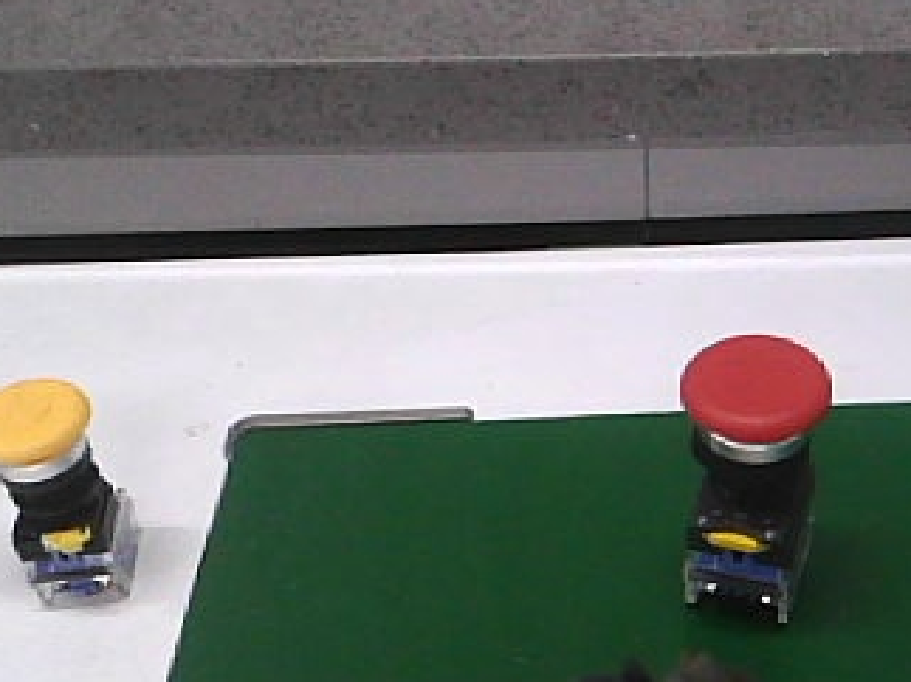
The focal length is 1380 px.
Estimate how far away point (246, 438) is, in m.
0.443
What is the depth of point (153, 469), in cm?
53.5
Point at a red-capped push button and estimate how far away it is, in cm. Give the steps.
Position in the image: (754, 390)
Endpoints: (681, 390), (830, 390)
Span in the image = 830 - 681 = 149 px
True span: about 3.8 cm
Distance from the camera = focal length * true span / span in the image = 1380 * 3.8 / 149 = 35.2 cm
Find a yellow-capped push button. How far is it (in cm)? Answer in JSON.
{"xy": [32, 418], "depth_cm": 44.6}
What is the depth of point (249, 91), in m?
0.577
